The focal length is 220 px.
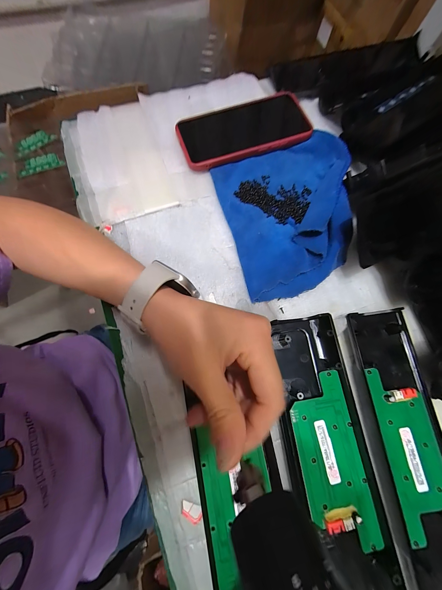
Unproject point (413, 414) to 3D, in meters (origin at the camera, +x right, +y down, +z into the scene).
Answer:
(0.178, 0.111, 0.206)

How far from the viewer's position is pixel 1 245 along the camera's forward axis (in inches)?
8.29

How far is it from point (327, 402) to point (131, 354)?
194mm

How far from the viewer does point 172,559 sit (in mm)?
184

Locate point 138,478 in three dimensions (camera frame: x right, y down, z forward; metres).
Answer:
(-0.112, 0.250, 0.304)

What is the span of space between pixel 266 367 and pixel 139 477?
0.307 metres

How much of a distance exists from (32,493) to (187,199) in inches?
11.99

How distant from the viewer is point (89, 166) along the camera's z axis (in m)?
0.275

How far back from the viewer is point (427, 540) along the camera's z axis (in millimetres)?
183

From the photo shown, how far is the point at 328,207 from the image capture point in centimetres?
23.5

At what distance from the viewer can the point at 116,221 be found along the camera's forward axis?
10.18 inches

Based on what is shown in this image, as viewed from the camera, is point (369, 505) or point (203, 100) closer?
point (369, 505)

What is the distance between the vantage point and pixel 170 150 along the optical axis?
28.3 cm

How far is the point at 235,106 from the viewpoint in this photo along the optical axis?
28.9cm

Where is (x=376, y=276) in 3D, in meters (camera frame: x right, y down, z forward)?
(0.175, -0.021, 0.251)

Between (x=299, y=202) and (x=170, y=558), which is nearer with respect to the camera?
(x=170, y=558)

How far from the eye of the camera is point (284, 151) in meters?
0.283

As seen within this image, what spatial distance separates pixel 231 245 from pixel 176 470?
22.6 cm

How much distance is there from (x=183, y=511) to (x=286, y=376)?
146 millimetres

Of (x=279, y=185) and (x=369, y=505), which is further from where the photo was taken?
(x=279, y=185)

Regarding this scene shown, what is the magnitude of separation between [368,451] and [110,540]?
12.39 inches
